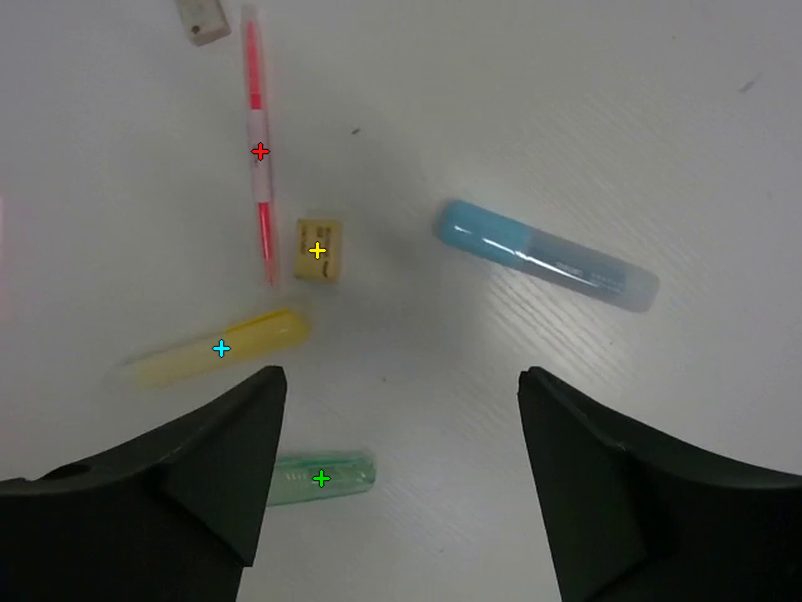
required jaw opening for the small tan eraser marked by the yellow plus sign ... 2.4 cm.
